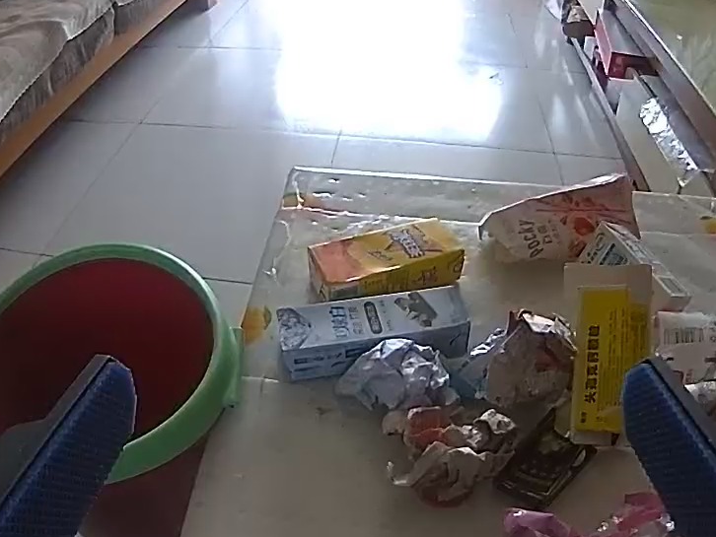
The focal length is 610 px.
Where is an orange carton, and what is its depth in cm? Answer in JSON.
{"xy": [385, 258], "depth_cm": 53.0}
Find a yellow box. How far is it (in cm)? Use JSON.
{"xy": [611, 362], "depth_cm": 39.7}
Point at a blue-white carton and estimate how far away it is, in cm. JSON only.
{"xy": [375, 327], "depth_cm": 46.4}
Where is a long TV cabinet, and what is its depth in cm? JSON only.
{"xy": [705, 56], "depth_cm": 123.6}
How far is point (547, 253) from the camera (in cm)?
55.8
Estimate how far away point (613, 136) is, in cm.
172.5
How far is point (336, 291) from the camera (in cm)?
50.3
